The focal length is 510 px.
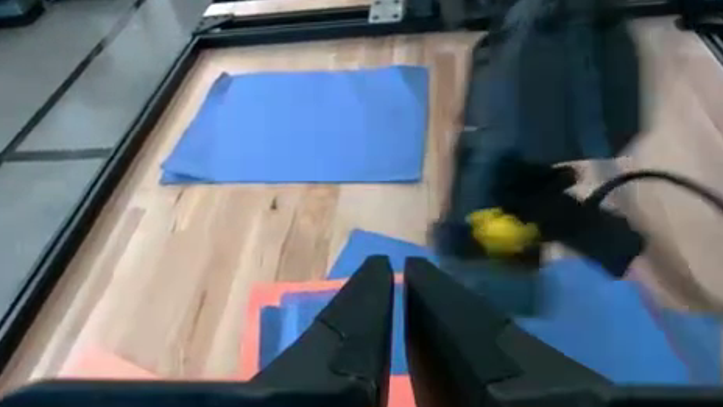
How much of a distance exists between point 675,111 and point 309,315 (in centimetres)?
47.4

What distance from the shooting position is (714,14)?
714 millimetres

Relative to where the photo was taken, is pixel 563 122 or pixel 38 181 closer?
pixel 563 122

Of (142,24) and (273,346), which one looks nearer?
(273,346)

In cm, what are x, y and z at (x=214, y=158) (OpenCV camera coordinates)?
(-18.3, -5.6, 61.8)

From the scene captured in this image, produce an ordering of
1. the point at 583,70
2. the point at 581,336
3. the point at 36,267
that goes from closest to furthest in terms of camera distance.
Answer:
the point at 583,70, the point at 581,336, the point at 36,267

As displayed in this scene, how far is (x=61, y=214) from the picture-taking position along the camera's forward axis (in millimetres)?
1957

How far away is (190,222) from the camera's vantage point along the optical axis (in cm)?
54.5

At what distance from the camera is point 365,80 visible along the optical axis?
707 millimetres

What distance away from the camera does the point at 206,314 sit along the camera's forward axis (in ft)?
1.500

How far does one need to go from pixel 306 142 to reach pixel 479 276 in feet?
1.370

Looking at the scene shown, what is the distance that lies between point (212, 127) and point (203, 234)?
0.640 feet

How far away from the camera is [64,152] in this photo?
2268 mm

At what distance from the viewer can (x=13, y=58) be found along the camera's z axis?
3065 millimetres

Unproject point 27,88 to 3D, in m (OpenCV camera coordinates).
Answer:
(-1.894, -0.654, 2.754)

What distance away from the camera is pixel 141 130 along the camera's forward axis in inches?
26.15

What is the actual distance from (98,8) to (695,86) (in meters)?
3.847

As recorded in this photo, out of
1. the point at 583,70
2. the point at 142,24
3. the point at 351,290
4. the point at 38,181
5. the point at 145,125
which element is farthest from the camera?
the point at 142,24

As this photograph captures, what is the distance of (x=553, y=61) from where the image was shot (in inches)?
8.17

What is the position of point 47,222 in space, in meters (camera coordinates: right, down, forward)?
(-1.239, 0.074, 1.936)

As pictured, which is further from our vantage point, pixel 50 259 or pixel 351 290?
pixel 50 259

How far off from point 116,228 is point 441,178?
36.3 cm

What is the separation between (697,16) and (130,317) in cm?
81.8
